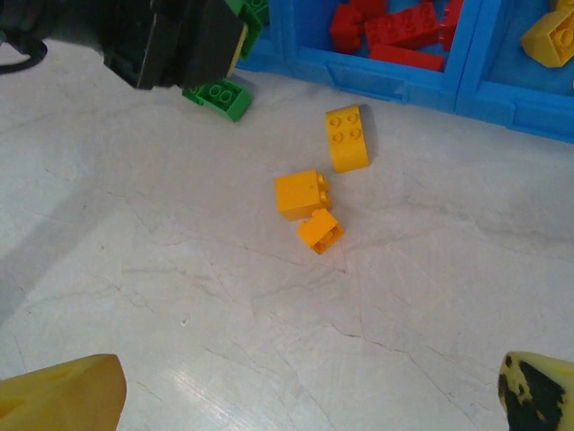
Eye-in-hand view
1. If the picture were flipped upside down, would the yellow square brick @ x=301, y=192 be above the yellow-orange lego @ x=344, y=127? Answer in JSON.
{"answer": "yes"}
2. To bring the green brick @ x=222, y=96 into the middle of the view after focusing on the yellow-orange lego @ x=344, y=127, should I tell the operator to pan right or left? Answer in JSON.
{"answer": "left"}
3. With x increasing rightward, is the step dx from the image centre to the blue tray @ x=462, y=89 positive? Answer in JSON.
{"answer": "yes"}
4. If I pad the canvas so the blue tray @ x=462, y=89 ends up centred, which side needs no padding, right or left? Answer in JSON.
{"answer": "left"}
